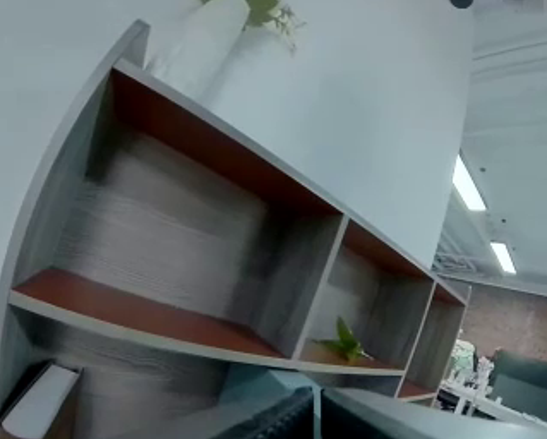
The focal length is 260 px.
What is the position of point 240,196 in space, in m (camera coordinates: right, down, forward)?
(-0.051, -0.037, 0.410)

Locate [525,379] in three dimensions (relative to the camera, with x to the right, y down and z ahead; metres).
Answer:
(2.021, 1.247, 1.235)

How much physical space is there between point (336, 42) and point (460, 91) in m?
0.703

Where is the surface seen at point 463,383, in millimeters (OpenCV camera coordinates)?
(1714, 1464, 1659)

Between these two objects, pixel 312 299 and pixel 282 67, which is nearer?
pixel 312 299

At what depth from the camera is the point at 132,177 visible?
335 millimetres

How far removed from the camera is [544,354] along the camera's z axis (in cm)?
249.6

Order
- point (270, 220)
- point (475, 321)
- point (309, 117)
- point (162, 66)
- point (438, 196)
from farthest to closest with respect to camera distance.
point (475, 321) → point (438, 196) → point (309, 117) → point (270, 220) → point (162, 66)

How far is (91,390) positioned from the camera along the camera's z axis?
11.28 inches

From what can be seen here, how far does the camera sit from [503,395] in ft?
4.306

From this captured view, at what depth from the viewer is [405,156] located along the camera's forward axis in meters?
0.642

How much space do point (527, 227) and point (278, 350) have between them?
3888 millimetres

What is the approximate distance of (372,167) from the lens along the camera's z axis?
0.574m

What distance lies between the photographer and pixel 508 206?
2.351 meters

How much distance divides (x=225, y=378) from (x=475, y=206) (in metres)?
2.628

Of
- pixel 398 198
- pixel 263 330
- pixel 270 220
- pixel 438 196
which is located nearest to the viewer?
pixel 263 330

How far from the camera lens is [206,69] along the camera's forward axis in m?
0.302

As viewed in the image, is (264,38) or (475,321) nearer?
(264,38)

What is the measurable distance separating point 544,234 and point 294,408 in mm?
4116

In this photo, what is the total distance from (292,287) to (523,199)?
3.249 metres

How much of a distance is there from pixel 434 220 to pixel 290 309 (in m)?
0.638

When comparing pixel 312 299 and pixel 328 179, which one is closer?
pixel 312 299

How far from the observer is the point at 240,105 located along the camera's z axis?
42.0 cm
